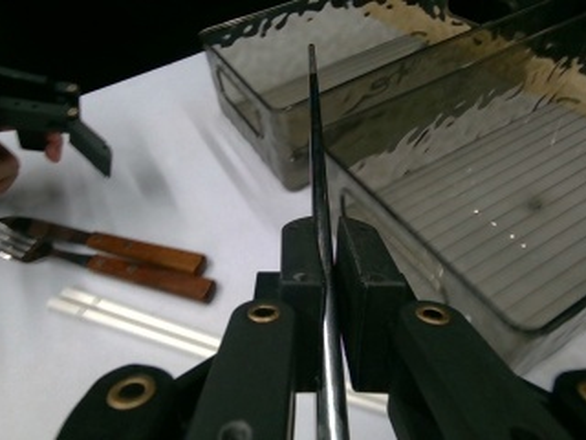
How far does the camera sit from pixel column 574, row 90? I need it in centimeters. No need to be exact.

34 centimeters

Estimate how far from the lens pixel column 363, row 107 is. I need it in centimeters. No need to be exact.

29 centimeters

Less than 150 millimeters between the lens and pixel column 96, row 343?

no

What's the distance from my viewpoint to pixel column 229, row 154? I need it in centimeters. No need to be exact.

35 centimeters

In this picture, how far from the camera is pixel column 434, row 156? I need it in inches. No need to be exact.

12 inches

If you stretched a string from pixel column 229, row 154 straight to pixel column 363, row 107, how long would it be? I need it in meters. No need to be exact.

0.13 meters

